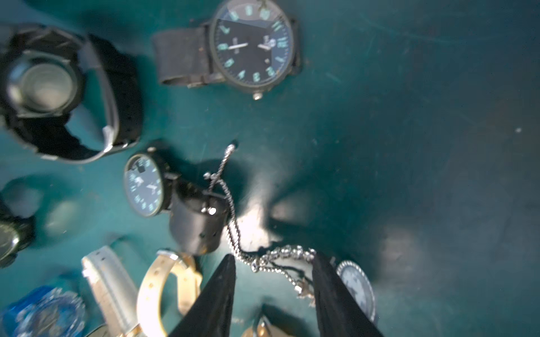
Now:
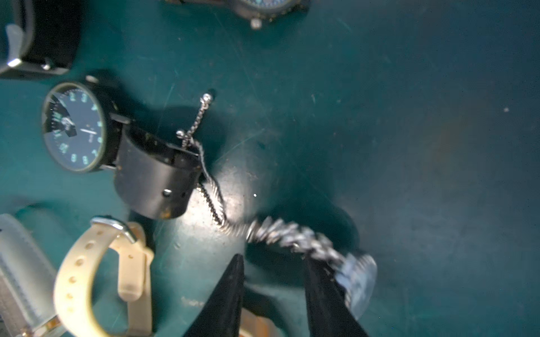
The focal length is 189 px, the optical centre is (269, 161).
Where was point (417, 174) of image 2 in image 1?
[428, 201]
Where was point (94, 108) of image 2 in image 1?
[154, 170]
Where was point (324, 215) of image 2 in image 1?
[339, 242]
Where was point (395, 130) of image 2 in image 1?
[397, 161]
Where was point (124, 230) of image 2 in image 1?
[179, 259]
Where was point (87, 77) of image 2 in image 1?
[149, 149]
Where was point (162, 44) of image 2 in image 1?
[195, 116]
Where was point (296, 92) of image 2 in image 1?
[299, 138]
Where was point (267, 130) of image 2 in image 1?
[279, 171]
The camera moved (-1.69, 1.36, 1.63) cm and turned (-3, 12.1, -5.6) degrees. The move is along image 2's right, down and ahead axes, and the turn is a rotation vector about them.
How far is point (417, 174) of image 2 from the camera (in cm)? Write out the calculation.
Same point in image 1: (428, 201)
Lens distortion: small
Corrected for the turn = (428, 201) rotated by (3, -12.1, 5.6) degrees = (365, 198)
Shift in x = 365 - 417 = -52 px
Pixels from centre = 365 - 269 = 96 px
Depth = (focal length * move right - pixels from centre * move ahead) / shift = (189 * (-1.69) - 96 * 1.63) / (-52) = (-319.41 - 156.48) / (-52) = -475.89 / (-52) = 9.2 cm
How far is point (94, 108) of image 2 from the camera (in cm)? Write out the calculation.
Same point in image 1: (154, 170)
Lens distortion: small
Corrected for the turn = (154, 170) rotated by (3, -12.1, 5.6) degrees = (90, 145)
Shift in y = 145 - 108 = 37 px
Pixels from centre = 145 - 161 = -16 px
Depth = (focal length * move down - pixels from centre * move ahead) / shift = (189 * 1.36 - (-16) * 1.63) / 37 = (257.04 - (-26.08)) / 37 = 283.12 / 37 = 7.7 cm
